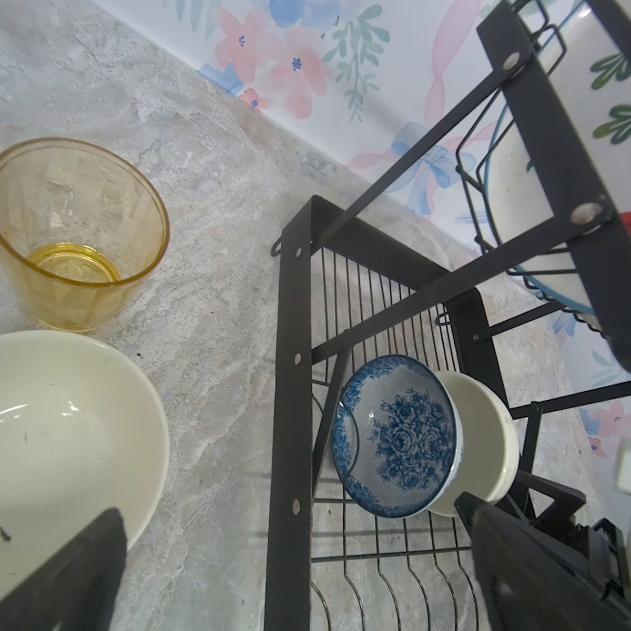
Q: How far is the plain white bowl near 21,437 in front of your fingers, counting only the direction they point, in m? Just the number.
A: 0.099
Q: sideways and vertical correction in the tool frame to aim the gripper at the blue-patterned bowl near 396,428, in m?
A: right by 0.091; down by 0.134
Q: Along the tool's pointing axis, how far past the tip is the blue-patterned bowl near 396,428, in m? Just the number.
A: 0.183
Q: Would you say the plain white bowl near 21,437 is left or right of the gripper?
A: left
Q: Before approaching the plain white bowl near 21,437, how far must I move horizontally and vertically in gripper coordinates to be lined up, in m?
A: left by 0.162; down by 0.061
